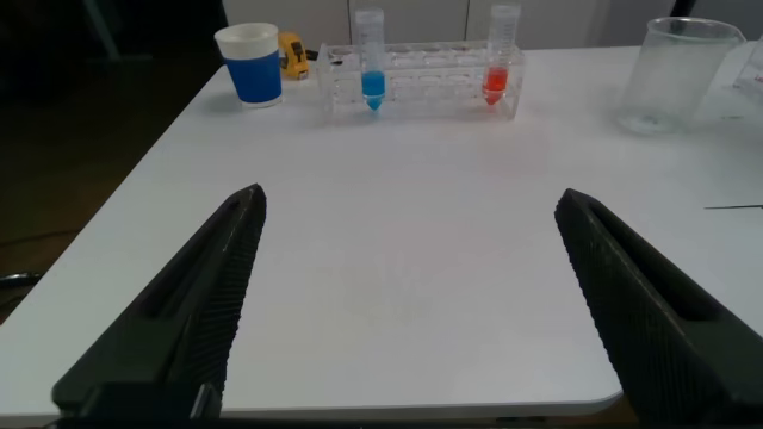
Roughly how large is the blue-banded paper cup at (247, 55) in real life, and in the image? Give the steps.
True size ≈ 10.6 cm
Opposite edges: (245, 24), (251, 106)
Size in pixels = √((251 - 245)² + (106 - 24)²) = 82 px
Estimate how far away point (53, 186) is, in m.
1.725
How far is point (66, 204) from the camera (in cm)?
161.8
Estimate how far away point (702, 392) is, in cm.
6.2
